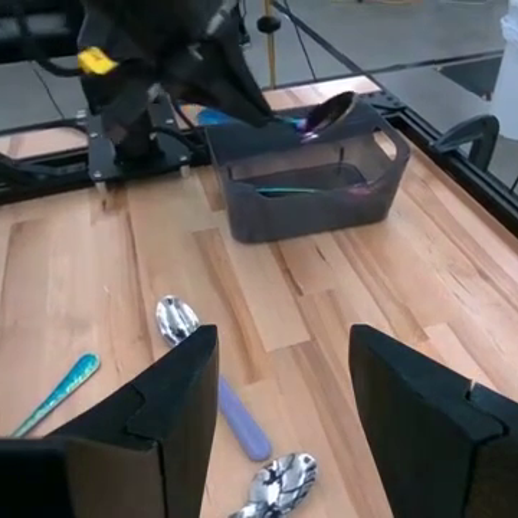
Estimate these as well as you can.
**Reading the image line by line, starting at the top like a page of text, which of the teal handle located at 85,367 or the silver spoon located at 284,481 comes earlier?**
The teal handle

**To stop the teal handle located at 85,367 from being pushed sideways into the silver spoon located at 284,481, which side of the teal handle located at 85,367 should a stopper go on, left or right, as the camera sees it?**
Right

**Tracing a straight line with your finger from the teal handle located at 85,367 toward the silver spoon located at 284,481, do you move left or right?**
Right

